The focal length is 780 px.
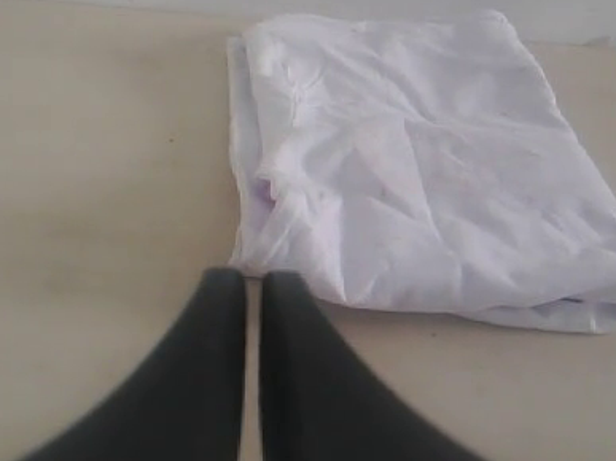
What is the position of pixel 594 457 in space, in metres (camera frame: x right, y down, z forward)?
(0.121, 0.095, 0.357)

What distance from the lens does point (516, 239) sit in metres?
0.43

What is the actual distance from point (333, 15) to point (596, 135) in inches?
9.59

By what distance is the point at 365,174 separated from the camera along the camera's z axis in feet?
1.48

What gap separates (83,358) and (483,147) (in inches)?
10.78

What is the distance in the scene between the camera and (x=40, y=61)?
1.842ft

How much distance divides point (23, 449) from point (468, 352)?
206 millimetres

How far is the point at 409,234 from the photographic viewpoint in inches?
16.24

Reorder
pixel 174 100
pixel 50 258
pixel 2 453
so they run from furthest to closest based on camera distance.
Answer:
pixel 174 100 > pixel 50 258 > pixel 2 453

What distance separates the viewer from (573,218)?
1.483 ft

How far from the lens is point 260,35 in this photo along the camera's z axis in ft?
1.84

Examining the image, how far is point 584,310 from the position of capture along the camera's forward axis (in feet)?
1.34

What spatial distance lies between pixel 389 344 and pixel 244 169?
0.13m

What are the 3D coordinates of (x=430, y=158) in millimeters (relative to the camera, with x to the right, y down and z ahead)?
(74, -44, 477)

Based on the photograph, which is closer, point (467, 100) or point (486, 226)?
point (486, 226)

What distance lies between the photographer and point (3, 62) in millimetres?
552

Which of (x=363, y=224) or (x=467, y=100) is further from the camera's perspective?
(x=467, y=100)
